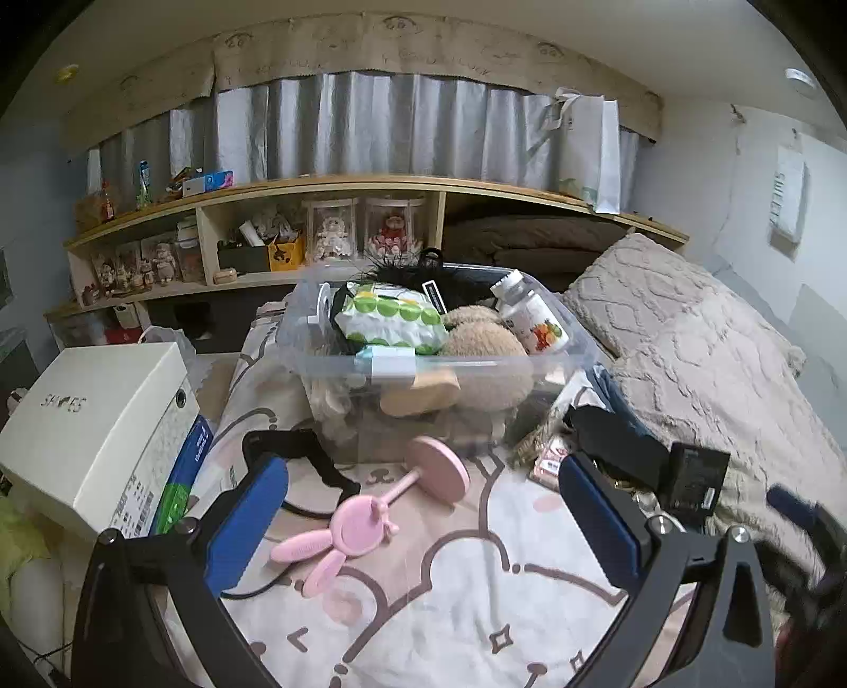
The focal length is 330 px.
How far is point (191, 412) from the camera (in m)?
0.379
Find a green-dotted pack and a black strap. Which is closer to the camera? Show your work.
Green-dotted pack: pixel (380, 314), depth ~ 36.7 cm
Black strap: pixel (280, 443), depth ~ 40.8 cm
Depths: 36.7 < 40.8
Closer: green-dotted pack
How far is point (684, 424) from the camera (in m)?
0.421
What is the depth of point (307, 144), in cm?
87.8
